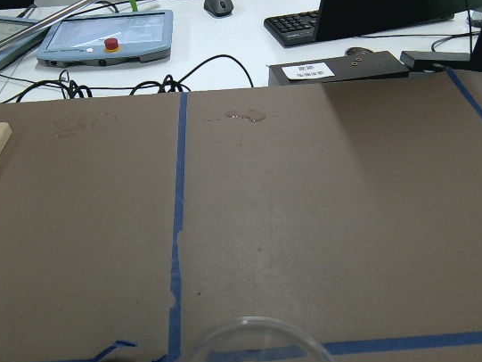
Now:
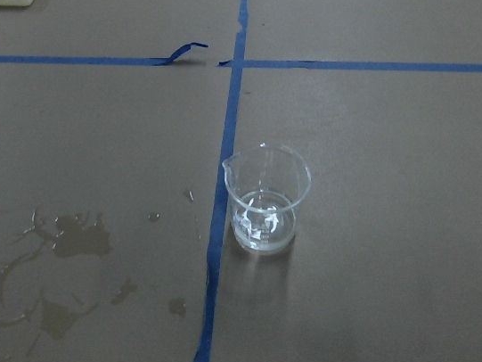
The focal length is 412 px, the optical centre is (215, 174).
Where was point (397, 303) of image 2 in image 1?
out of view
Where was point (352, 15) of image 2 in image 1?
[293, 272]
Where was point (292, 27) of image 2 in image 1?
[231, 294]
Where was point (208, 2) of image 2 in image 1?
[135, 263]
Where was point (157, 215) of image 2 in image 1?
out of view
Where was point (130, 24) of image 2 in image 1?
[46, 305]
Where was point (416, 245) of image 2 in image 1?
out of view
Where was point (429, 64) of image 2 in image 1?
[385, 339]
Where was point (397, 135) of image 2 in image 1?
out of view
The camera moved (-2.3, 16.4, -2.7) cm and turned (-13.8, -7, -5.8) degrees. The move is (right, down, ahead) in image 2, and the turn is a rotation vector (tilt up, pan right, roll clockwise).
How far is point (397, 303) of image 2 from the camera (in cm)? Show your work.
In image 1: out of view, so can't triangulate
Depth by eye ≈ 25.2 cm
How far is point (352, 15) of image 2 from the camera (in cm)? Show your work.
In image 1: (293, 272)
Lens distortion: small
Corrected for the turn = (293, 272) rotated by (13.8, 7, 5.8) degrees = (338, 182)
Parallax in y = 182 - 15 = 167 px
Pixels from centre = 182 - 174 = 8 px
Depth = (focal length * move down - pixels from centre * move ahead) / parallax = (412 * 16.4 - 8 * (-2.7)) / 167 = (6756.8 - (-21.6)) / 167 = 6778.4 / 167 = 40.6 cm
